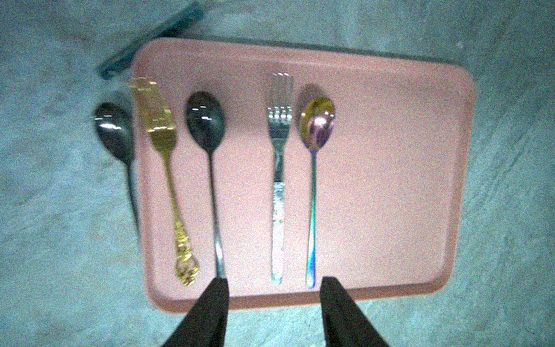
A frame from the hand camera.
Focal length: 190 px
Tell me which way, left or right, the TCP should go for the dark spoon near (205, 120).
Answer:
Left for the dark spoon near (205, 120).
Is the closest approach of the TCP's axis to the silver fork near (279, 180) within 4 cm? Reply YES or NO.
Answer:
YES.
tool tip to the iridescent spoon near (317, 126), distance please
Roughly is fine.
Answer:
I estimate 16 cm.
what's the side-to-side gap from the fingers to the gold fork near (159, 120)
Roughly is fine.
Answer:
I'd say 12 cm to the left.
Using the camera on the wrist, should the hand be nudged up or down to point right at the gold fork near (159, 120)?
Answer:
Move up in the image.
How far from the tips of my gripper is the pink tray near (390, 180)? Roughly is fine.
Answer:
Around 22 cm, I'd say.
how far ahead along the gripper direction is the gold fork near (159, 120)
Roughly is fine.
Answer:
Looks like 14 cm.
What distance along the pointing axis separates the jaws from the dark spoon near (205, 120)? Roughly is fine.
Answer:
The dark spoon near (205, 120) is 14 cm ahead.
